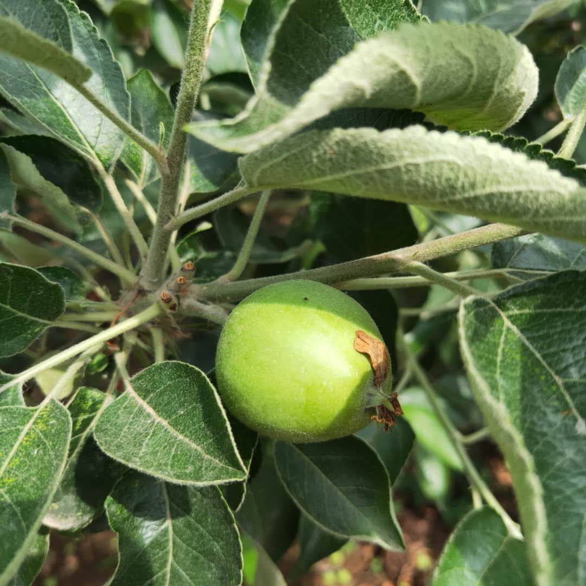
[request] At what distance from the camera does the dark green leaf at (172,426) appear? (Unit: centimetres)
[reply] around 20.3 centimetres
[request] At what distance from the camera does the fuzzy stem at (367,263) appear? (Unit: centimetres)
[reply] around 22.5 centimetres
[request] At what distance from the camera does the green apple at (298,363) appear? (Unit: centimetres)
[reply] around 19.4 centimetres
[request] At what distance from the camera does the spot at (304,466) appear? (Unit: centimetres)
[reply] around 25.8 centimetres
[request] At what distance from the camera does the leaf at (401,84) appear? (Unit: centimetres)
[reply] around 16.9 centimetres
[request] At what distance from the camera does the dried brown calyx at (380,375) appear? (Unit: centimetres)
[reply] around 20.3 centimetres
